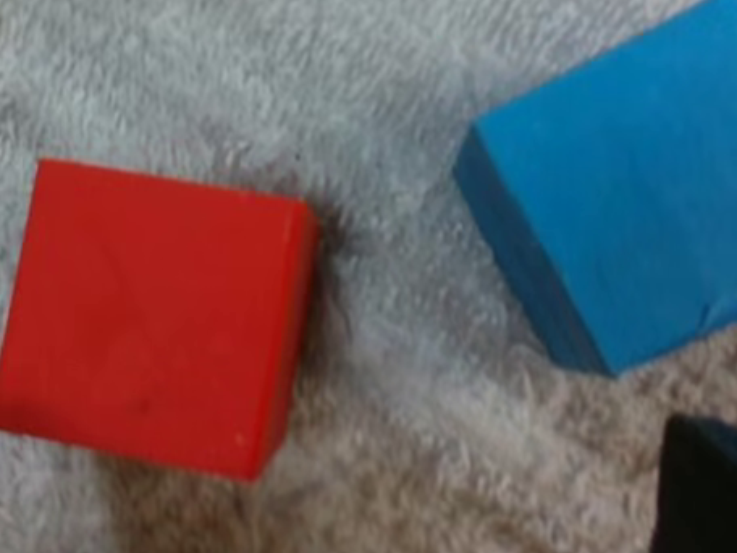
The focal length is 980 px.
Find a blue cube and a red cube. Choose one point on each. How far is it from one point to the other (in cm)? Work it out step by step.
Blue cube: at (605, 180), depth ≈ 12.8 cm
Red cube: at (155, 322), depth ≈ 14.3 cm
Offset across the image ≈ 6.3 cm
Depth offset = 14.3 − 12.8 = 1.5 cm
Total distance = √(offset across the image² + depth offset²) = √(6.3² + 1.5²) = 6.5 cm
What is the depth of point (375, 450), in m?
0.173
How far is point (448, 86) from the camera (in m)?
0.179
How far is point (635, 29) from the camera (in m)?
0.178
